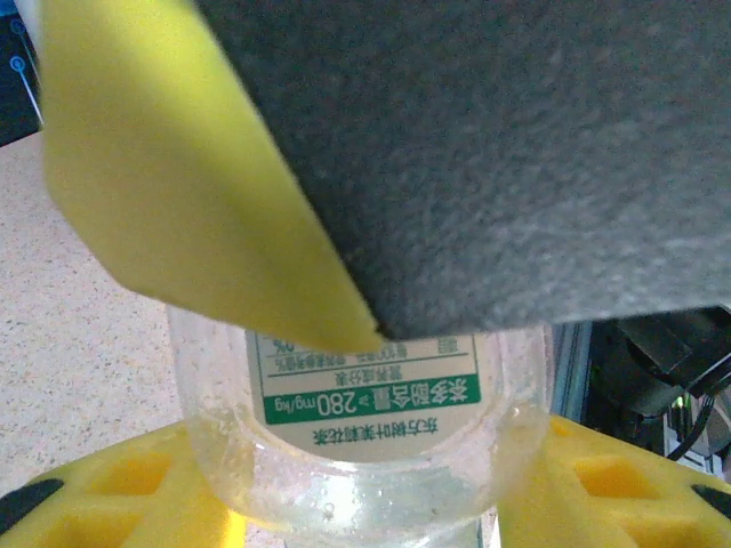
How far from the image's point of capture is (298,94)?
0.027m

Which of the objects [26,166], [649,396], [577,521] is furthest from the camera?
[26,166]

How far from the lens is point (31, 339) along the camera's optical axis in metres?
0.389

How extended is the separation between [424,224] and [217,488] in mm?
53

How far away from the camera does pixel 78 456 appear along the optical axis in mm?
328

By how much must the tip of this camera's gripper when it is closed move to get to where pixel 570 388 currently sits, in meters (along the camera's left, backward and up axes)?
(-0.204, -0.350, -0.081)

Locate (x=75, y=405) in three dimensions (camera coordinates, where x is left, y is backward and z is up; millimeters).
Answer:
(233, -354, -107)

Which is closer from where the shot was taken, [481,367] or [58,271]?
[481,367]

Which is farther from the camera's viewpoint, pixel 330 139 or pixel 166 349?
pixel 166 349

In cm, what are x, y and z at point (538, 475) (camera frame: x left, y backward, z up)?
(-2.5, -6.5, -3.0)

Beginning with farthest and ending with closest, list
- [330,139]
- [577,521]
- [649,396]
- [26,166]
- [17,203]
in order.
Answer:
[26,166], [17,203], [649,396], [577,521], [330,139]

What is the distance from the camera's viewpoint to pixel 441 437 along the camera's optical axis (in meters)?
0.064

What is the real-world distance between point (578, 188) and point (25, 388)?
0.450 m

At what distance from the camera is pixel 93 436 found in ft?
1.112

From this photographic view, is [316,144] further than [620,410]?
No

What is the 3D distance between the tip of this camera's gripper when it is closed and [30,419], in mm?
369

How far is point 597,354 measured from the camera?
1.545 feet

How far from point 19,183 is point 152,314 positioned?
278 millimetres

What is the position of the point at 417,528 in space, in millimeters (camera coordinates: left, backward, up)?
(-7, -59, -34)

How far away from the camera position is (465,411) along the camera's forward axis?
0.065 m

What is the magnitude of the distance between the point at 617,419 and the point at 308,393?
0.437 meters

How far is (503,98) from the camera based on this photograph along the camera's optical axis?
0.027 m

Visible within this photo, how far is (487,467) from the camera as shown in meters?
0.063

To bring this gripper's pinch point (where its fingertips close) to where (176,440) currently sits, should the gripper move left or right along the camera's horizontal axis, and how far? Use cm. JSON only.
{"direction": "left", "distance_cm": 3.4}

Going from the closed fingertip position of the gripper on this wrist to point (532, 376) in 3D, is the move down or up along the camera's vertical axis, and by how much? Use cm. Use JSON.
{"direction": "up", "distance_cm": 1.9}

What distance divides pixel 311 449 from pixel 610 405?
43.7 centimetres

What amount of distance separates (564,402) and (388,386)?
426 mm
